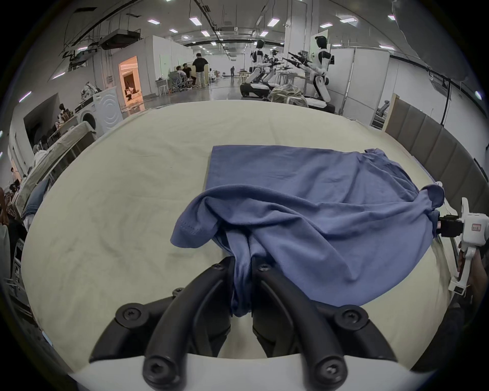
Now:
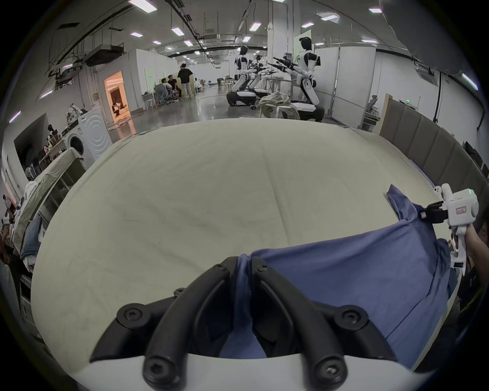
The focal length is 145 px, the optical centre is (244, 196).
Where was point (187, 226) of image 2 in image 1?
[197, 157]
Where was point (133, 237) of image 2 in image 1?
[146, 166]
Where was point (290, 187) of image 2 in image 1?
[291, 142]
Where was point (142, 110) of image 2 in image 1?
[155, 95]
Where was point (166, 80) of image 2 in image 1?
[180, 68]
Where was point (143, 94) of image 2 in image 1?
[157, 79]
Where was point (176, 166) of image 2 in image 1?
[192, 125]
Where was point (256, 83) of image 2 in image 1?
[270, 77]
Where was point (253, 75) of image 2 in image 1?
[268, 69]
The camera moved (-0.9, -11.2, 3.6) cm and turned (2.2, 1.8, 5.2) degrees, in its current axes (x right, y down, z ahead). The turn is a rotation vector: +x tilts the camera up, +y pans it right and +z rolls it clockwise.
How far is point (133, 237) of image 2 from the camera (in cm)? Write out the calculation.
In image 1: (146, 166)
Lens distortion: too large to triangulate
Depth by eye ~ 21.7 cm
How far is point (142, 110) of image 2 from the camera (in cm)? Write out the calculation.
In image 1: (155, 95)
Lens distortion: too large to triangulate
Depth by eye ~ 470.8 cm
